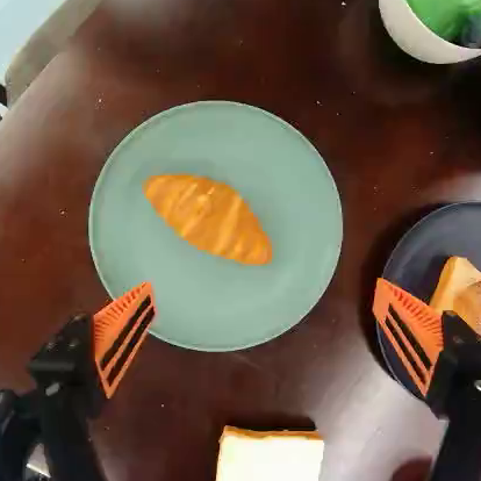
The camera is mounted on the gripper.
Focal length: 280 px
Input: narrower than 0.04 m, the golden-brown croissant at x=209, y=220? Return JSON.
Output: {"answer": false}
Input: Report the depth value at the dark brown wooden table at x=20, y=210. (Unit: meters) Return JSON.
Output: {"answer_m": 0.274}
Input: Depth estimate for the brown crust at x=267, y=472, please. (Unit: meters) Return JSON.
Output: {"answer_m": 0.293}
